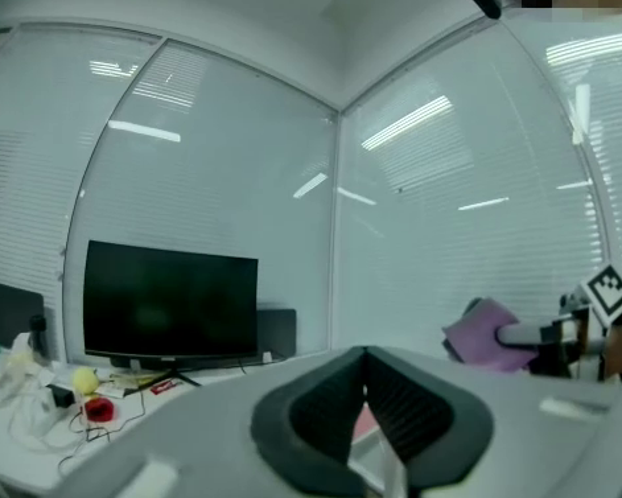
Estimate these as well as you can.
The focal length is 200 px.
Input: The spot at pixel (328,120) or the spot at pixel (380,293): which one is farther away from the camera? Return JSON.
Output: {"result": "spot at pixel (328,120)"}
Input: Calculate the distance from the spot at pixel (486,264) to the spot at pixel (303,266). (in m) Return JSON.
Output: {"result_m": 0.847}
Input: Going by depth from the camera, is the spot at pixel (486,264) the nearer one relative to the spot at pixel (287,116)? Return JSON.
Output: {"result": true}
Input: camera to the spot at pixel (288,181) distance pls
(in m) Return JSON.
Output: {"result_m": 1.087}
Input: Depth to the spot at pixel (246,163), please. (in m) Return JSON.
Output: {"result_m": 0.979}
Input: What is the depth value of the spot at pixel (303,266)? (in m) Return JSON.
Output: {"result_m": 1.081}
